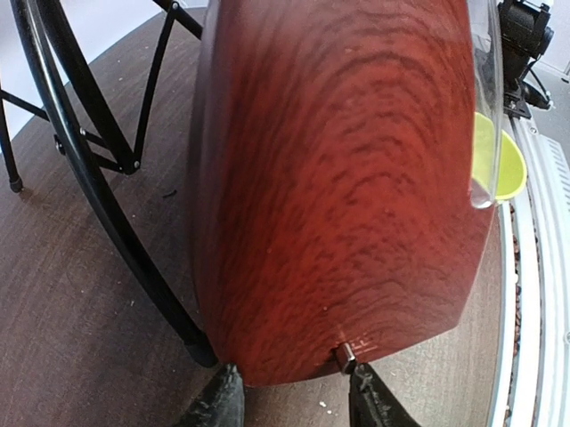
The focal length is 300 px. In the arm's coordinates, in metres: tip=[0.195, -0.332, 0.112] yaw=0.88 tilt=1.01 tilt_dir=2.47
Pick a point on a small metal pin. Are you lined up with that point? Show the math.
Small metal pin: at (346, 358)
Where the gripper would land, going straight down: (295, 377)
Gap right in the image: about 0.016 m
Gap up in the image: about 0.006 m
Image right, in the arm's axes = (cos(yaw), sin(yaw)) = (cos(0.88), sin(0.88)) = (0.637, 0.771)
Image up, in the arm's axes = (-sin(yaw), cos(yaw)) = (-0.771, 0.637)
Move = gap right * image right + gap up * image up = 0.016 * (0.637, 0.771) + 0.006 * (-0.771, 0.637) = (0.006, 0.016) m
Target = tip + move = (0.195, -0.332) + (0.006, 0.016) = (0.201, -0.316) m
Length of the move = sqrt(0.006^2 + 0.016^2) = 0.017 m
Lined up (within 0.02 m)? 0.017 < 0.02, so yes
